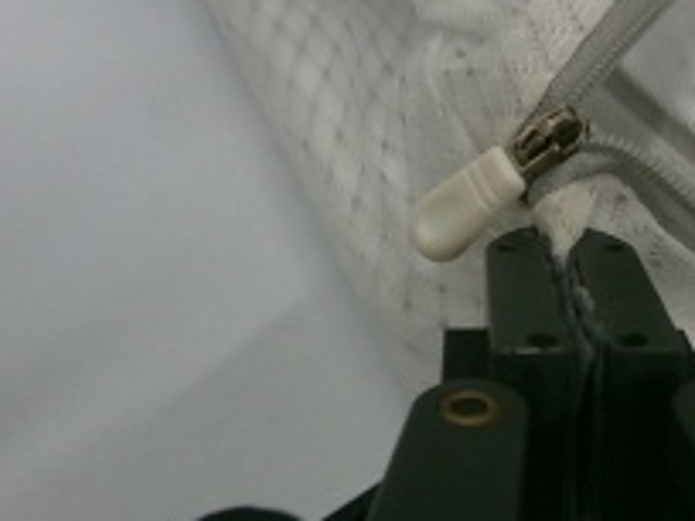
Tell me the distance from the viewpoint to the metal slider at (550, 144).
4.3in

Report the depth value at the zip tape at (693, 195).
4.9in

Which is further off, the point at (505, 165) or the point at (189, 80)?
the point at (189, 80)

